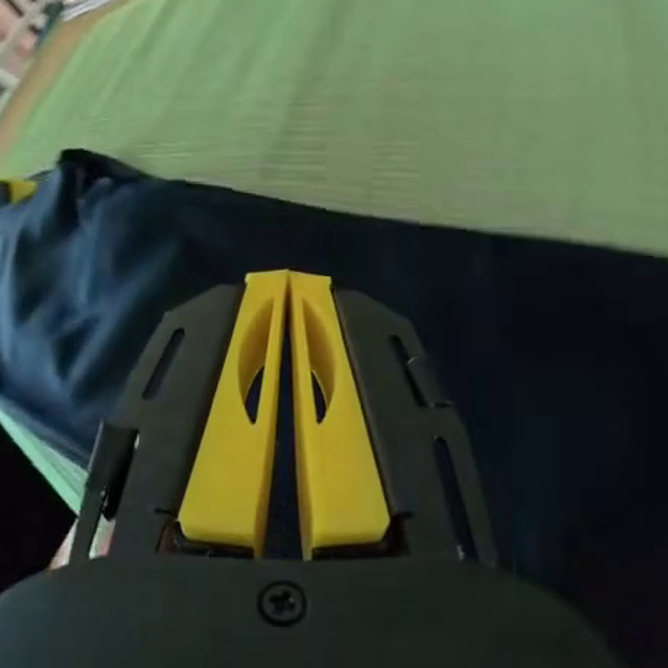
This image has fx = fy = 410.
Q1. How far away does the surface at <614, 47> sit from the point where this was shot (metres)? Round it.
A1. Around 0.24 metres.

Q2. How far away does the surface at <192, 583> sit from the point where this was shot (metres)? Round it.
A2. Around 0.05 metres.

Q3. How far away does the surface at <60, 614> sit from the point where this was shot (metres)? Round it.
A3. Around 0.04 metres.

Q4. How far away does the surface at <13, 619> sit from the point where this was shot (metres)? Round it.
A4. Around 0.04 metres.

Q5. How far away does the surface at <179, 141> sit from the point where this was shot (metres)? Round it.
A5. Around 0.43 metres.

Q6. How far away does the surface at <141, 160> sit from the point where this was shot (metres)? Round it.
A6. Around 0.45 metres.

